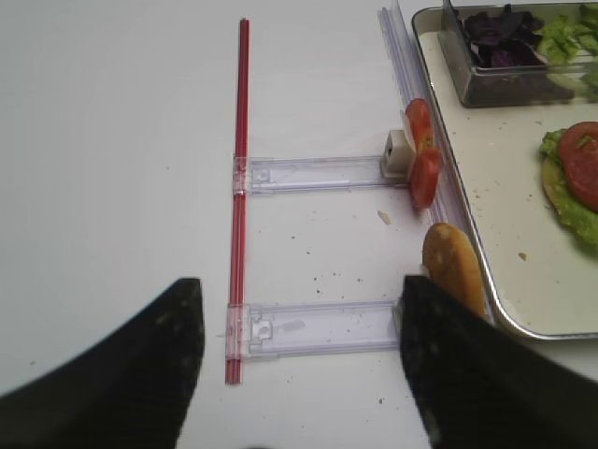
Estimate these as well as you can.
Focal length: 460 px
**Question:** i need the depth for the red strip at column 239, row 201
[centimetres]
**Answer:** about 39.4 cm

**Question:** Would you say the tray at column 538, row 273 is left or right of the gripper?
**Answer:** right

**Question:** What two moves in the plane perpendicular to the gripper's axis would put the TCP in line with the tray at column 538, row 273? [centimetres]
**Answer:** 18.4 cm right, then 10.9 cm down

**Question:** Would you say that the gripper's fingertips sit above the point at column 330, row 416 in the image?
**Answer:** yes

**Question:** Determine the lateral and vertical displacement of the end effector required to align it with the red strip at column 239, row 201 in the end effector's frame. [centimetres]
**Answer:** 5.0 cm left, then 7.3 cm down

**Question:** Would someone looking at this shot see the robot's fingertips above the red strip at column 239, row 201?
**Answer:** no

